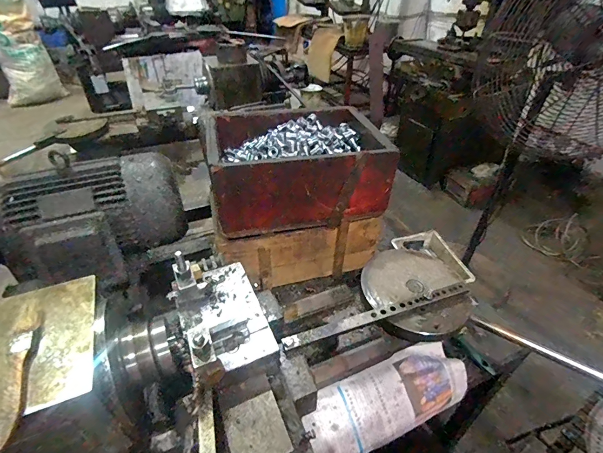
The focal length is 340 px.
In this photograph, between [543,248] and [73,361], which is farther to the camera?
[543,248]

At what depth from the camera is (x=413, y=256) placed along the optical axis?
25.89 inches

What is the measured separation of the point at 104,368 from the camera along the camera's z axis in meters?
0.34

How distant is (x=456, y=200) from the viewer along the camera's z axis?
2.48 meters

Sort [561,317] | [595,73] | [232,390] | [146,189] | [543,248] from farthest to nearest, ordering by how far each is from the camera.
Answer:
1. [543,248]
2. [561,317]
3. [595,73]
4. [146,189]
5. [232,390]

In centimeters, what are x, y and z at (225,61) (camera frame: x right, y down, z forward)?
(-27.5, -59.6, 122.6)

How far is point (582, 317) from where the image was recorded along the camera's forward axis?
1626mm

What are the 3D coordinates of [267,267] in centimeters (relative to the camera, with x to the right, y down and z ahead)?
(-7.4, 8.9, 73.2)

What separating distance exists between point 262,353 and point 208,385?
0.07 metres

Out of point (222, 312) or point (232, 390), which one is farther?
point (222, 312)

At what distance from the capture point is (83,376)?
1.038 feet

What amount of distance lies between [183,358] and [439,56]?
2364 mm

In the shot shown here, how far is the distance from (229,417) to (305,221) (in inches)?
14.71

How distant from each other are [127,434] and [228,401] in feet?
0.38

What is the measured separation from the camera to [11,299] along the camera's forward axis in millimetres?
383

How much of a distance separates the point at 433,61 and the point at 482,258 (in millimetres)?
1269

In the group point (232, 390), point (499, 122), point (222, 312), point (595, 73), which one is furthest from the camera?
point (499, 122)

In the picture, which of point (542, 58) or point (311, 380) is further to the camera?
point (542, 58)

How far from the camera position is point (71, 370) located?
319 mm

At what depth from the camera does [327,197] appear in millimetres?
664

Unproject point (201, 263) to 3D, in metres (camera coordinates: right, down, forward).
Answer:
(-0.175, 0.065, 0.592)

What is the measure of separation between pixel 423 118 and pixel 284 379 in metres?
2.34

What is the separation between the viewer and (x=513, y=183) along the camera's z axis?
7.606 feet
